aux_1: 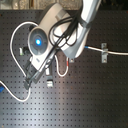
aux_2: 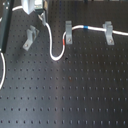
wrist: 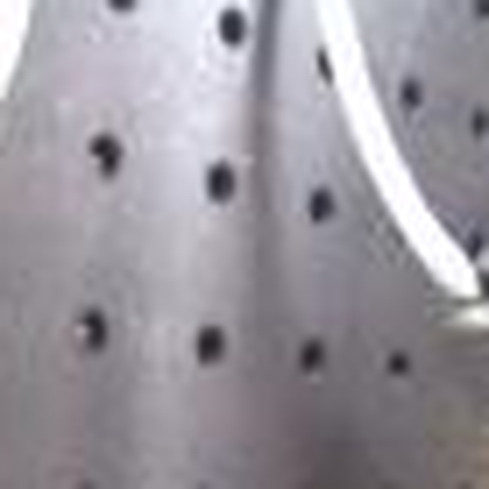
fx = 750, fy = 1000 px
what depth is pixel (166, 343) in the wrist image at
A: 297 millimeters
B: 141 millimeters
B: 141 millimeters

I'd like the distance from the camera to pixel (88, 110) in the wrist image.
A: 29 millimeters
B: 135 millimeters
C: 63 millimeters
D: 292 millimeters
B: 135 millimeters

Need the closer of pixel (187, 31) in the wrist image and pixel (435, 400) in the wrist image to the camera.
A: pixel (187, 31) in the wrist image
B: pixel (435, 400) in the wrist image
A: pixel (187, 31) in the wrist image

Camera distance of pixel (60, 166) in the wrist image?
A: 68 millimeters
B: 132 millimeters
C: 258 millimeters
B: 132 millimeters

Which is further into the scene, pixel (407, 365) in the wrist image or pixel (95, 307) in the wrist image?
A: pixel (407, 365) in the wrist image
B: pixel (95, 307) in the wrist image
A: pixel (407, 365) in the wrist image

